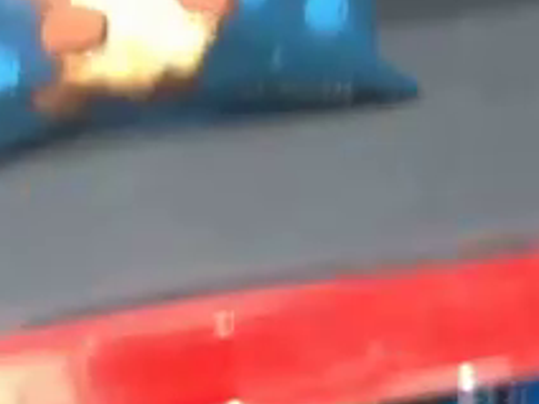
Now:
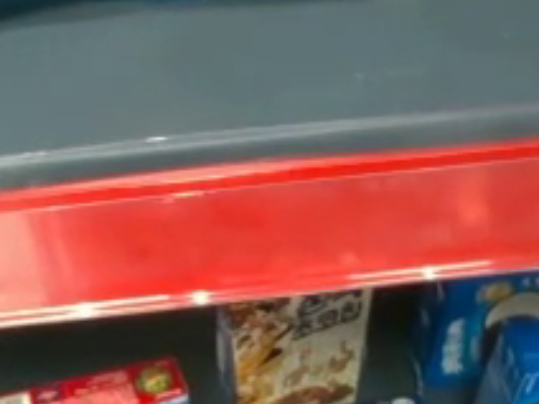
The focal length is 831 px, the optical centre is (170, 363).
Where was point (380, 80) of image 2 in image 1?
[364, 204]
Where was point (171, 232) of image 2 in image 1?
[177, 363]
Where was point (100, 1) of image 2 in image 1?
[100, 135]
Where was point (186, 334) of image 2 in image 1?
hidden
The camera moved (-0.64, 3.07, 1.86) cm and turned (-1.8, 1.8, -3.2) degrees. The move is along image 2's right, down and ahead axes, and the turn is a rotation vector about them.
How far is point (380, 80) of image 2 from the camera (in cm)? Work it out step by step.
Match in image 1: (364, 204)
Lens distortion: small
With the camera's turn undone = (364, 204) rotated by (1.8, -1.8, 3.2) degrees = (347, 188)
Disparity in y = 188 - 80 = 108 px
Pixels from centre = 188 - 363 = -175 px
Depth = (focal length * move down - pixels from centre * move ahead) / disparity = (831 * 3.07 - (-175) * 1.86) / 108 = (2551.17 - (-325.5)) / 108 = 2876.67 / 108 = 26.6 cm
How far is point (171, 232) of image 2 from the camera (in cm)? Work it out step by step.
Match in image 1: (177, 363)
Lens distortion: small
With the camera's turn undone = (177, 363) rotated by (1.8, -1.8, 3.2) degrees = (152, 337)
Disparity in y = 337 - 232 = 105 px
Pixels from centre = 337 - 363 = -26 px
Depth = (focal length * move down - pixels from centre * move ahead) / disparity = (831 * 3.07 - (-26) * 1.86) / 105 = (2551.17 - (-48.36)) / 105 = 2599.53 / 105 = 24.8 cm
